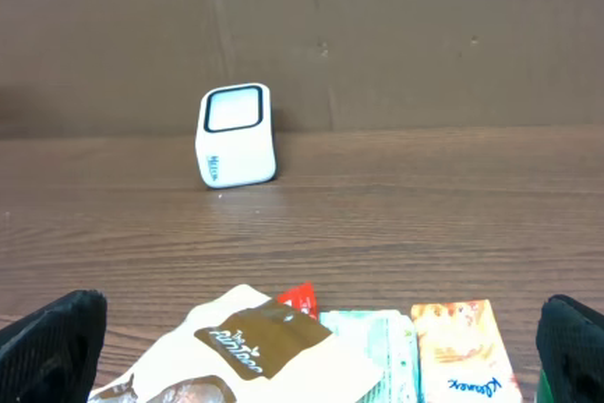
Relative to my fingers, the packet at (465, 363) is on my right.
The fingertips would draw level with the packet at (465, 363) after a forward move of 11.3 cm.
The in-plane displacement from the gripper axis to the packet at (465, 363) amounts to 8.0 cm to the right and 14.7 cm down.
